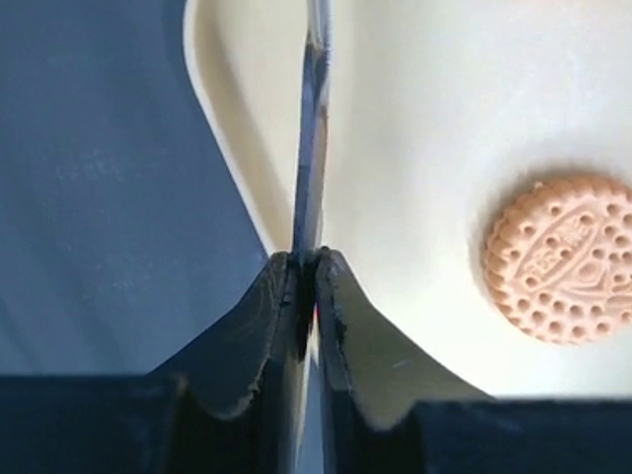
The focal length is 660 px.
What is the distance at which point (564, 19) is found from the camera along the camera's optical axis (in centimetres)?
16.4

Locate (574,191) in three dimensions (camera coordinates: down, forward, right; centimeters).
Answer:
(-1.2, 17.5, 6.9)

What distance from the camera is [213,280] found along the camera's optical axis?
0.19 metres

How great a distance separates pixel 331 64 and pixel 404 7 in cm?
2.3

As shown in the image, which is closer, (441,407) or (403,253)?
(441,407)

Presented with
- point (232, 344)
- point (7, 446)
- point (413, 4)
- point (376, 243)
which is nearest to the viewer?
point (7, 446)

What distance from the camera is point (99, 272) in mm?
188

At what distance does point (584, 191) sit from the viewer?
0.17 metres

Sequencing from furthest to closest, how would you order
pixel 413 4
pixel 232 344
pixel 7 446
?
pixel 413 4 → pixel 232 344 → pixel 7 446

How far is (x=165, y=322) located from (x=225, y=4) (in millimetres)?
93

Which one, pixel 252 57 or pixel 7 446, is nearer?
pixel 7 446

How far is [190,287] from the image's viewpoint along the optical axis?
0.626 feet

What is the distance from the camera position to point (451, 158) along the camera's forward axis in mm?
177

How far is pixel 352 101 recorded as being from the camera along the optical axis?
170 millimetres

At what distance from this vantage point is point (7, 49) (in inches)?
6.41

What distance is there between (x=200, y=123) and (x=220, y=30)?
25mm

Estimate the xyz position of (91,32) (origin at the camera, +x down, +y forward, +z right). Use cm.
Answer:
(-5.2, 16.2, -5.7)

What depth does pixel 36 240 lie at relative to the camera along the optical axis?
18.3 cm

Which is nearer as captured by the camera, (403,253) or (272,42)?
(272,42)

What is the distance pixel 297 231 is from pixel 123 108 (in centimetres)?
5.8

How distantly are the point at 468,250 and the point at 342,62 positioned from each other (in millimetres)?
64

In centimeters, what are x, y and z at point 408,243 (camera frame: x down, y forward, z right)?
(0.2, 18.6, 2.6)
